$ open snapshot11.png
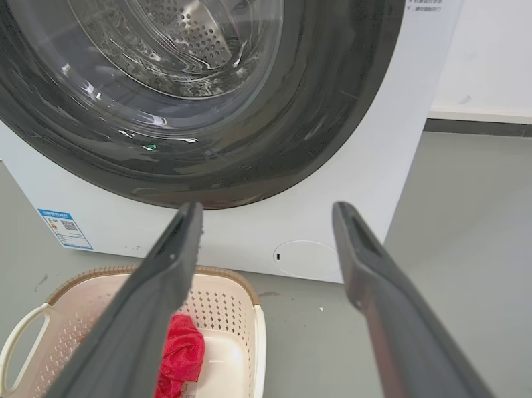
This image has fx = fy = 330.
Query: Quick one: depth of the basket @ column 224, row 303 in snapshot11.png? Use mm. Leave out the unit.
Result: 515
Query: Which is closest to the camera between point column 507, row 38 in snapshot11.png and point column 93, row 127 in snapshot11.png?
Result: point column 93, row 127 in snapshot11.png
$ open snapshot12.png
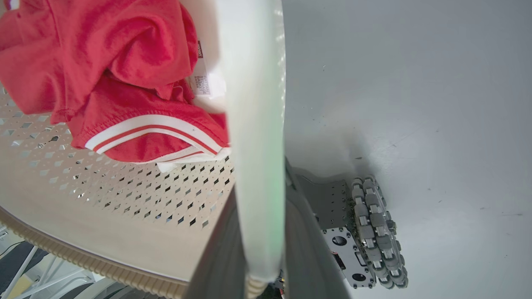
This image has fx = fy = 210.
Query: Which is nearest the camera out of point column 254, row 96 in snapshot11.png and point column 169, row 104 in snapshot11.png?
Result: point column 254, row 96 in snapshot11.png
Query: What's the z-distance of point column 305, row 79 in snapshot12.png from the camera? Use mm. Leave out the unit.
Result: 418
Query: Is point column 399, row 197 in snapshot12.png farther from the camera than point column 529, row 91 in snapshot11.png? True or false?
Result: False.
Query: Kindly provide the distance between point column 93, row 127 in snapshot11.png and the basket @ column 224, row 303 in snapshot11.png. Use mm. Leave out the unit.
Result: 315
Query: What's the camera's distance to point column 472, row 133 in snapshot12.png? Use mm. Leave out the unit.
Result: 371
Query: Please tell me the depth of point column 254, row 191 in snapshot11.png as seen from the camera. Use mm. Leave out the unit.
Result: 418
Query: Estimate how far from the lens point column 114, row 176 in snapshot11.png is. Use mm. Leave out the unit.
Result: 460
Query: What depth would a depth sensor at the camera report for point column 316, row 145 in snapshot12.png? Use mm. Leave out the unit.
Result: 474
